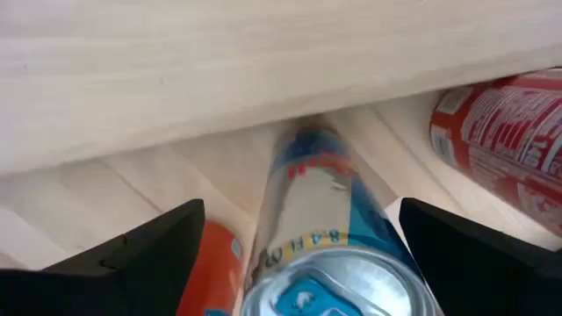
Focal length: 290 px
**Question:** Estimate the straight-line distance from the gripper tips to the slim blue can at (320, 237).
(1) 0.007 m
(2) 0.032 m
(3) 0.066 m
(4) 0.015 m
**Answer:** 2

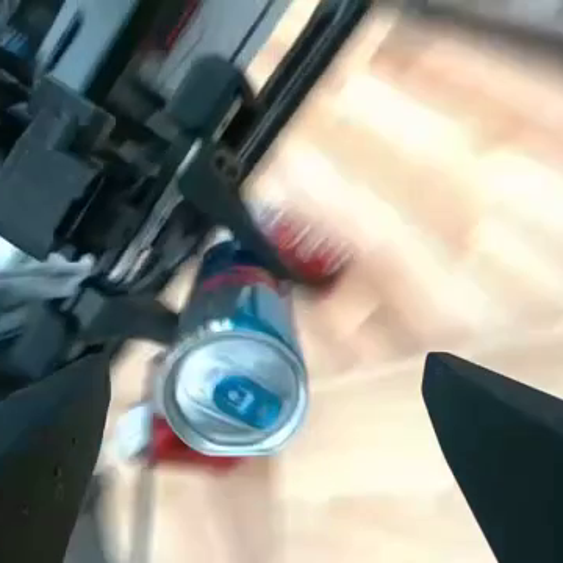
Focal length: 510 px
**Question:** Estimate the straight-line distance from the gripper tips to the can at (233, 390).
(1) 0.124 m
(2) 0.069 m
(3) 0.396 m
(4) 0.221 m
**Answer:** 2

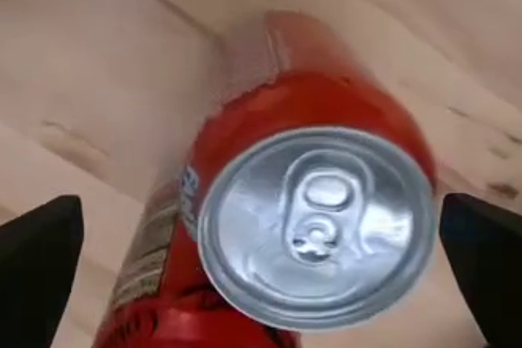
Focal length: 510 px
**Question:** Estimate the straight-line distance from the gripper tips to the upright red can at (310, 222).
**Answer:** 0.009 m

